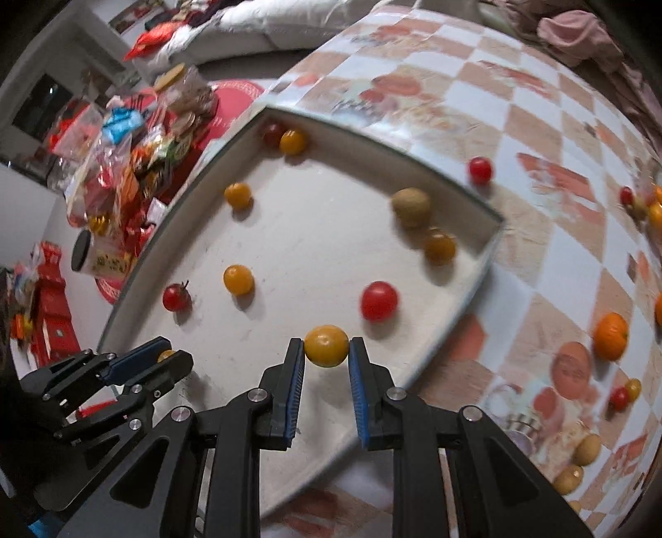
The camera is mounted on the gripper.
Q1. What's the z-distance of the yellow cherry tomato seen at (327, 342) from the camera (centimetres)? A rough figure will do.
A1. 11 centimetres

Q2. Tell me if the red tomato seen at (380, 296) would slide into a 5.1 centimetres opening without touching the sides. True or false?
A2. true

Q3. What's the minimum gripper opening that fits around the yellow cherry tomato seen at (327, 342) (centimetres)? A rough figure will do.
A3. 2 centimetres

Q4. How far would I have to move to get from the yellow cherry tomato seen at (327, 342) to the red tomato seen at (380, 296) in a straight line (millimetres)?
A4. 41 millimetres

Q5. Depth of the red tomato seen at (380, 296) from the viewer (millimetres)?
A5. 134 millimetres

